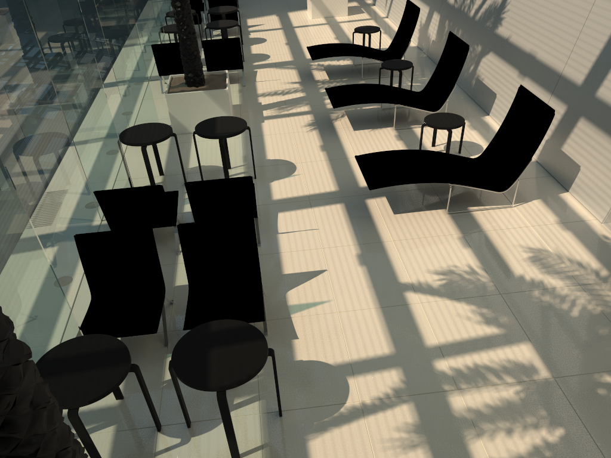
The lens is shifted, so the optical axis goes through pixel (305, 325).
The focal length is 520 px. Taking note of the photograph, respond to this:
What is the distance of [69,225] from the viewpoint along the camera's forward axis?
18.1 feet

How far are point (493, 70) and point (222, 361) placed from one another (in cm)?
758

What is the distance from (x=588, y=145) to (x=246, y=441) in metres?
5.46

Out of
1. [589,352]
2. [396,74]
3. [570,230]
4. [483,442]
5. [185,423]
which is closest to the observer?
[483,442]

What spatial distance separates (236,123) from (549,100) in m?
4.25

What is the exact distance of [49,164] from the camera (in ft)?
17.0

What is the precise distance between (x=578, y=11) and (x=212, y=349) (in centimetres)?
654

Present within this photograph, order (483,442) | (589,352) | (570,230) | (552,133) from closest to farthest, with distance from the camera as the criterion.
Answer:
(483,442) < (589,352) < (570,230) < (552,133)

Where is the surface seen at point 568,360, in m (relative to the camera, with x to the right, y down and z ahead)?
(2.27, 0.30, 4.49)

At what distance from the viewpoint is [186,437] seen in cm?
407

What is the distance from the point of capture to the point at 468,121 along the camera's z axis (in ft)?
27.7

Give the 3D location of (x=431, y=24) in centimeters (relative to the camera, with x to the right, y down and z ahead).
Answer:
(268, -644, 1109)

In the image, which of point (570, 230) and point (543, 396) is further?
point (570, 230)

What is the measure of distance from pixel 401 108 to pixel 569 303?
5418 mm

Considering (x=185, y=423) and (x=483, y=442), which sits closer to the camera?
(x=483, y=442)

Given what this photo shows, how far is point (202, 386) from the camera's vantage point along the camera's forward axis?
3.43 meters

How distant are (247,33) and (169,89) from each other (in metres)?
6.24

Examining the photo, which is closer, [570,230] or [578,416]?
[578,416]

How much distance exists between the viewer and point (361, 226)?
20.5 ft

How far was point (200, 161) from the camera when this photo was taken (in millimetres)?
7811

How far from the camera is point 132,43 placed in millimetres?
7840

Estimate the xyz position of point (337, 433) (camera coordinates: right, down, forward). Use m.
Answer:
(0.25, 0.83, 4.04)

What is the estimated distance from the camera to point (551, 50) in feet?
23.3
